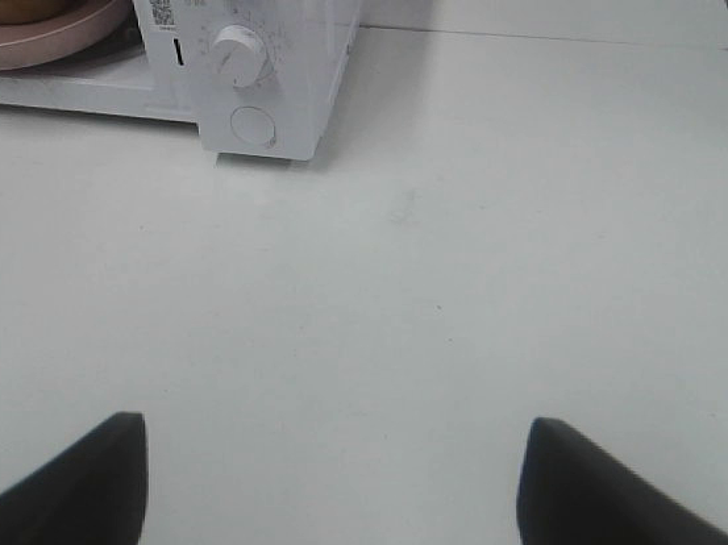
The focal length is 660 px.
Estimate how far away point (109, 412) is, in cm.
40.1
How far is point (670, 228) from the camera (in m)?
0.486
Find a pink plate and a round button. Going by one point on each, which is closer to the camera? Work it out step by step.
Pink plate: at (79, 26), depth ≈ 54.7 cm
Round button: at (237, 53), depth ≈ 44.0 cm
Compare the depths: 44.0 < 54.7
Answer: round button
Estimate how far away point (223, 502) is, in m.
0.362
